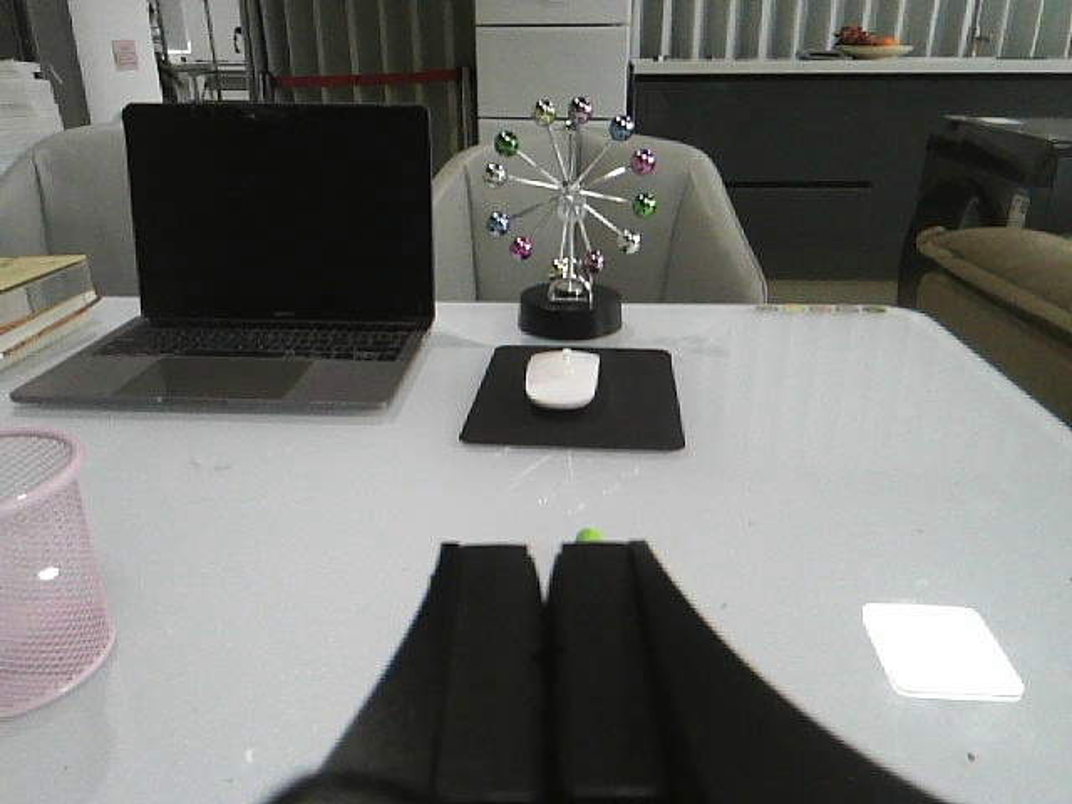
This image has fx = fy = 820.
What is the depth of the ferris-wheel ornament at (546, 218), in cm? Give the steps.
Real size ≈ 16.3 cm
Edges: (486, 221), (652, 215)
Apparent size = sqrt((652 - 486)^2 + (221 - 215)^2) = 166 px
Distance = focal length * real size / apparent size = 820 * 16.3 / 166 = 80.5 cm
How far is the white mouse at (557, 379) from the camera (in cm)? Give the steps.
Real size ≈ 5.5 cm
Edges: (526, 379), (597, 379)
Apparent size = 597 - 526 = 71 px
Distance = focal length * real size / apparent size = 820 * 5.5 / 71 = 63.5 cm
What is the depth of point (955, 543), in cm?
47.8
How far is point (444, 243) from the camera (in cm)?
101.1
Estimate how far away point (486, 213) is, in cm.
107.4
